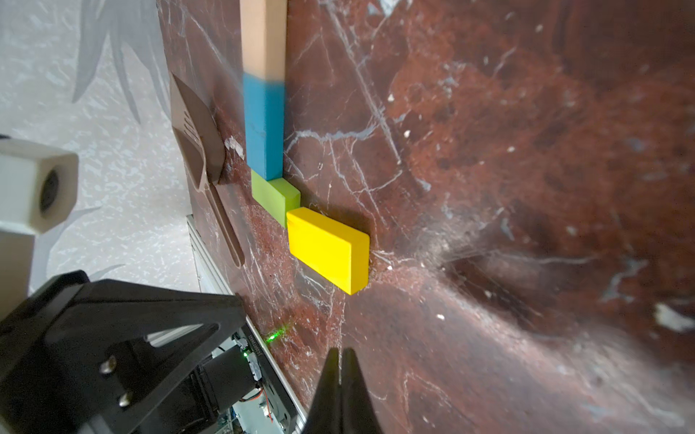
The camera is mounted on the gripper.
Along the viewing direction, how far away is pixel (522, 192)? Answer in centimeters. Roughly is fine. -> It's 8 centimeters away.
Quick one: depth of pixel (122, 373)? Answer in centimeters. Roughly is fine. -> Estimated at 12 centimeters.
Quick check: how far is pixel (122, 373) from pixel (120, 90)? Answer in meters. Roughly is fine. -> It's about 0.41 meters.
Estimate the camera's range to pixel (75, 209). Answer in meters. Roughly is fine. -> 0.39 meters.
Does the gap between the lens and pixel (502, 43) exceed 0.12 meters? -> nope
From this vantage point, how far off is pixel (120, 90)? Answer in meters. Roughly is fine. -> Close to 0.36 meters.
